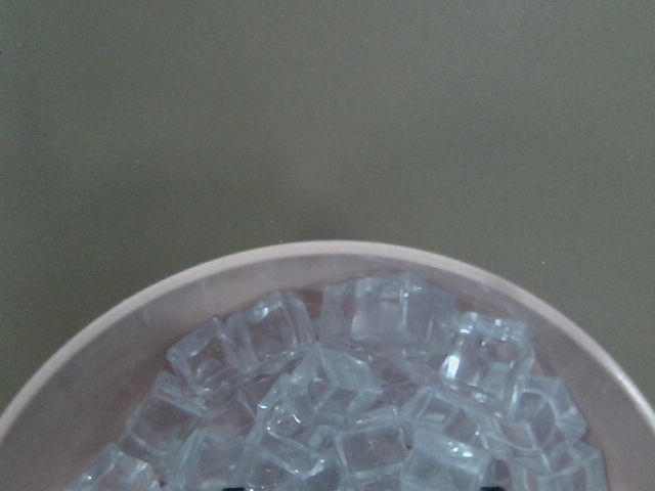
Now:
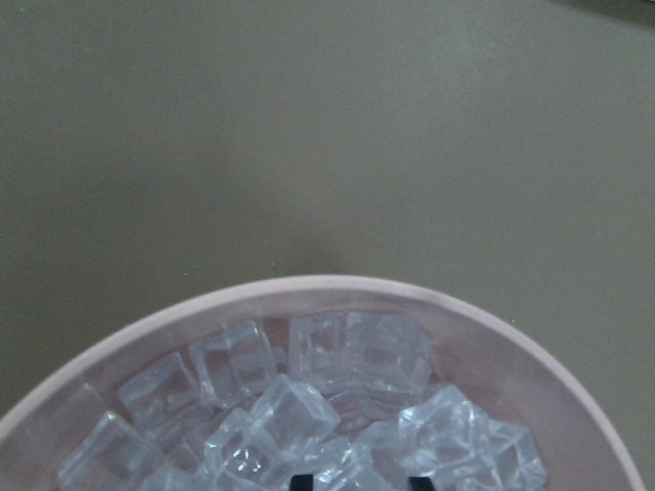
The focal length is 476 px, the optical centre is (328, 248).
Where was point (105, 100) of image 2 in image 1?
[105, 114]
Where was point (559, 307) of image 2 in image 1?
[601, 244]
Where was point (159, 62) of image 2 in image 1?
[147, 67]
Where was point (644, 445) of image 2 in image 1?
out of view
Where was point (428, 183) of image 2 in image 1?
[434, 136]
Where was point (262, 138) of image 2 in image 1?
[256, 122]
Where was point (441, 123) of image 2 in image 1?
[439, 70]
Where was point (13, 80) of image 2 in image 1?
[22, 111]
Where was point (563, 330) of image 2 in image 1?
[609, 269]
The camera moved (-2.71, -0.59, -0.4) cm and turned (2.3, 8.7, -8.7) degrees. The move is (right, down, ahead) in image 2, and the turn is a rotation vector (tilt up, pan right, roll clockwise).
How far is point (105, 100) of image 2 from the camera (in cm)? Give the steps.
Same point in image 1: (105, 114)
Lens distortion: small
Corrected for the turn = (105, 114) rotated by (-2.3, -8.7, 8.7) degrees = (37, 84)
Shift in x = 37 - 105 = -68 px
Pixels from centre = 37 - 328 = -291 px
Depth = (focal length * move right - pixels from centre * move ahead) / shift = (476 * (-2.71) - (-291) * (-0.4)) / (-68) = (-1289.96 - 116.4) / (-68) = -1406.36 / (-68) = 20.7 cm
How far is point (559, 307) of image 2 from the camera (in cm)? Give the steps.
Same point in image 1: (601, 244)
Lens distortion: small
Corrected for the turn = (601, 244) rotated by (-2.3, -8.7, 8.7) degrees = (509, 296)
Shift in x = 509 - 559 = -50 px
Pixels from centre = 509 - 328 = 181 px
Depth = (focal length * move right - pixels from centre * move ahead) / shift = (476 * (-2.71) - 181 * (-0.4)) / (-50) = (-1289.96 - (-72.4)) / (-50) = -1217.56 / (-50) = 24.4 cm
